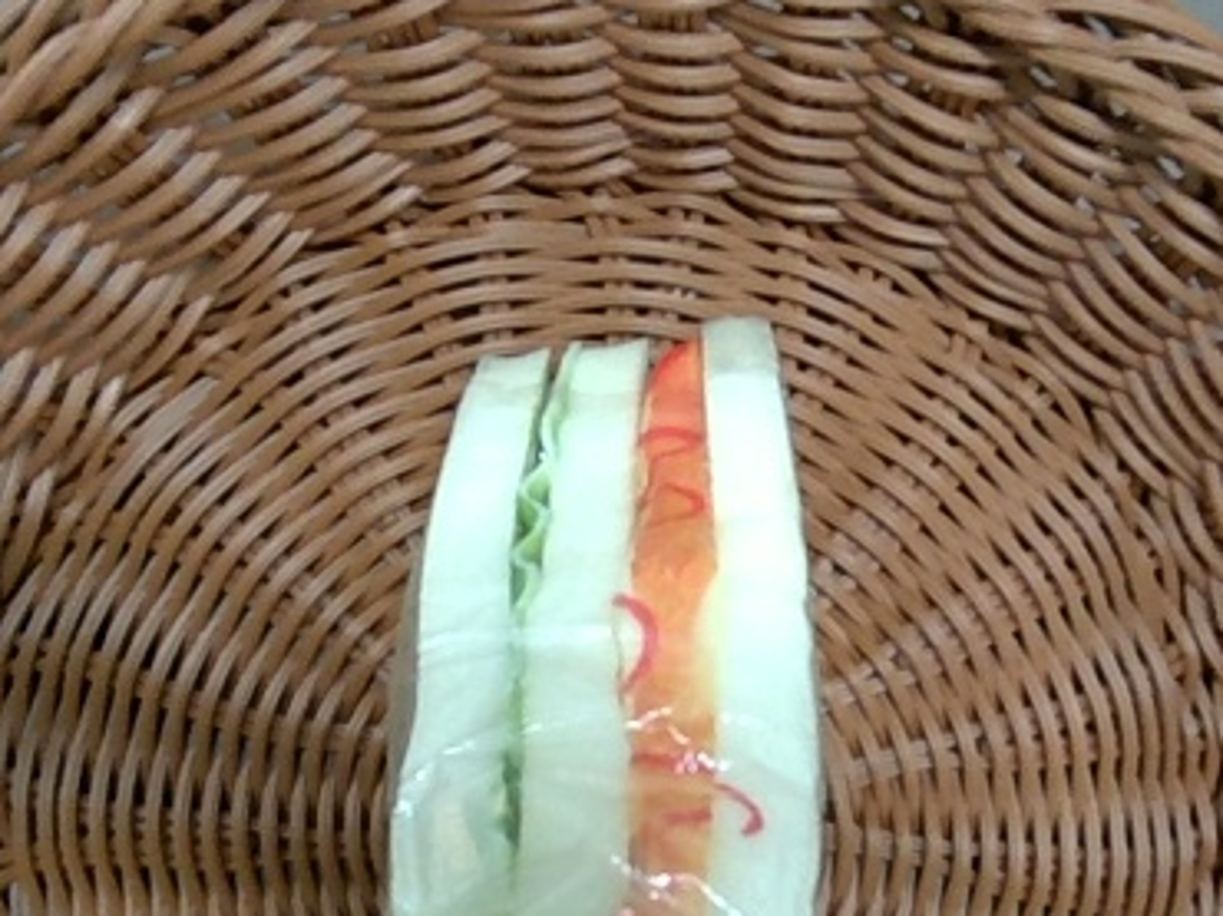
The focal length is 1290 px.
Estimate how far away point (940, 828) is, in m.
0.23
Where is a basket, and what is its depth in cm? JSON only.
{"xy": [28, 666], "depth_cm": 21.7}
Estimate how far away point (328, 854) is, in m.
0.22
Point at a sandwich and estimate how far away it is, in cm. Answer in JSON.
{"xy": [606, 834], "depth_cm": 14.0}
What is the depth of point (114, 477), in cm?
21.6
